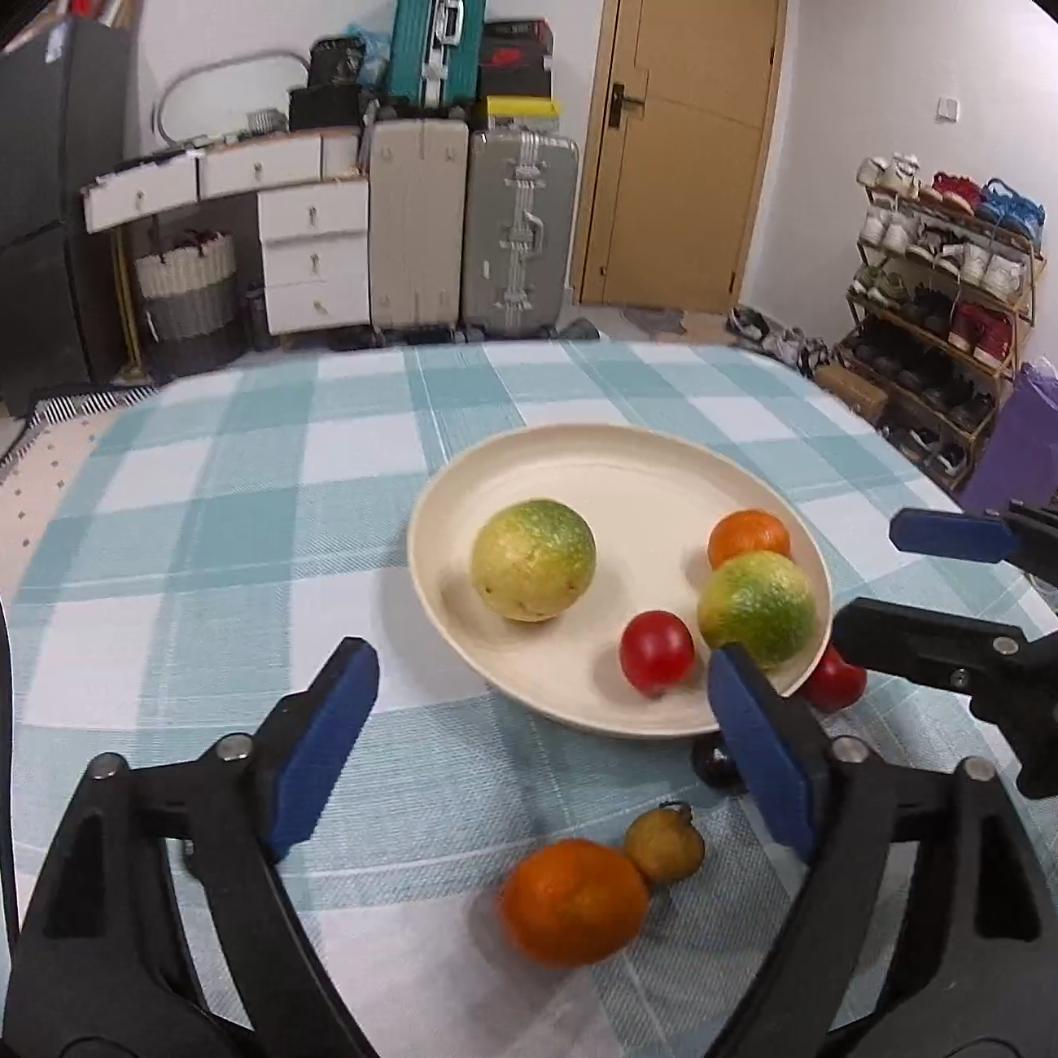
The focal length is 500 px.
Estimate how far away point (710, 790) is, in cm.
18.0
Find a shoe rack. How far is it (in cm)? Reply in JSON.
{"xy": [939, 326], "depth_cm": 131.1}
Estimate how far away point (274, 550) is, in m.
0.261
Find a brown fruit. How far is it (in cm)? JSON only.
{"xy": [664, 843], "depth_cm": 13.9}
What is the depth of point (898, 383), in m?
1.556
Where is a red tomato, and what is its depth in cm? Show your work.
Position in the image: (656, 653)
Endpoints: (620, 665), (692, 640)
Size in pixels = √((692 - 620)² + (665 - 640)²) = 76 px
Real size ≈ 3.3 cm
Depth = focal length × real size / size in pixels = 500 × 3.3 / 76 = 21.7 cm
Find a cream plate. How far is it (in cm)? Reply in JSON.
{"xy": [622, 473], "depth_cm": 33.9}
